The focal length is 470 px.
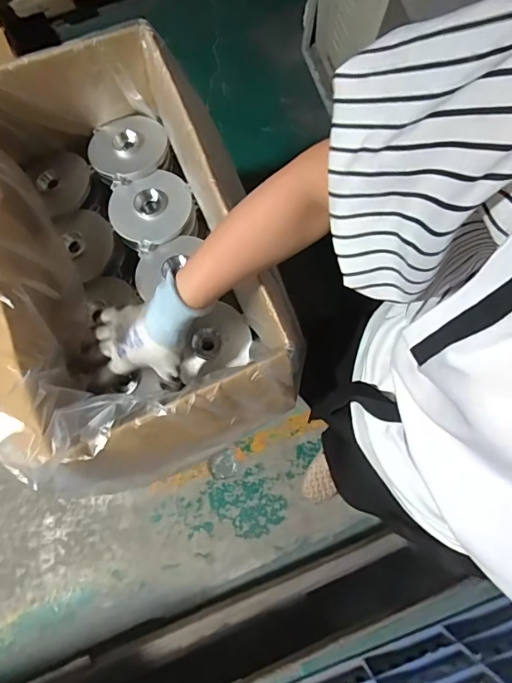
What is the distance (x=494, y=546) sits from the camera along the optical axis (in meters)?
0.305

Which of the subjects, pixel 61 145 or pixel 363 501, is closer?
pixel 61 145

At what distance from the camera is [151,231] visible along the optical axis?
0.622 m

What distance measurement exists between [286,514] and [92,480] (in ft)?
2.991

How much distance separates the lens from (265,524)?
127.2 cm

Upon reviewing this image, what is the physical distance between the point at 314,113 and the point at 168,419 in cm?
140.9

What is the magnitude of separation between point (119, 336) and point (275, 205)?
0.765 feet

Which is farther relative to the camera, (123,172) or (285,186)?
(123,172)

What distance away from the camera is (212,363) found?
601 mm

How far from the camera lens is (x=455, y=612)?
58.1 cm

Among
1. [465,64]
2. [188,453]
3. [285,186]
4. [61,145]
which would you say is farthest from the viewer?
[61,145]

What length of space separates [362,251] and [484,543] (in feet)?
0.667

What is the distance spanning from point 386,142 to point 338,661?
0.590m

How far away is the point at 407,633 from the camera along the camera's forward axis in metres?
0.583

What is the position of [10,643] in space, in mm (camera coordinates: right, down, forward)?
(-598, 730, 1187)

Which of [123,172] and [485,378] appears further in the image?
[123,172]

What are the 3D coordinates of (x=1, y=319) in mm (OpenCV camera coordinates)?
(-252, -22, 463)

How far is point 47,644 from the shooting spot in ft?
3.864

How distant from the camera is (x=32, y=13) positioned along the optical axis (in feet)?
4.746

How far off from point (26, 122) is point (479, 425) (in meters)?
0.660

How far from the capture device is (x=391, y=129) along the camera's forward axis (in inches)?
9.25

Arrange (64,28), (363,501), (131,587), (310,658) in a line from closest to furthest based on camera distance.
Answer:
(310,658)
(363,501)
(131,587)
(64,28)

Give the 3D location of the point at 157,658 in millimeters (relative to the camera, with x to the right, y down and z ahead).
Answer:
(-198, 629, 978)
